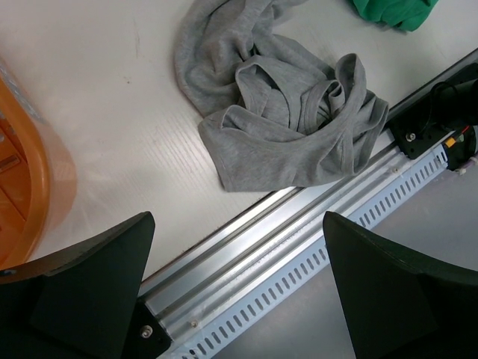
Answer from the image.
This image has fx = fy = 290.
<question>What forward advance puts the fingertips level with the grey garment at pixel (x=289, y=121)?</question>
<answer>8.0 inches.</answer>
<question>By how much, and which way, is the green cloth at pixel (x=405, y=15) off to the side of the gripper?</question>
<answer>Close to 9.1 inches right.</answer>
<question>lateral offset of the orange basket at pixel (x=37, y=166) from the gripper fingers?</question>
<answer>Close to 4.4 inches left.</answer>
<question>i need the depth for the orange basket at pixel (x=37, y=166)</question>
<answer>Roughly 6.4 inches from the viewpoint.</answer>
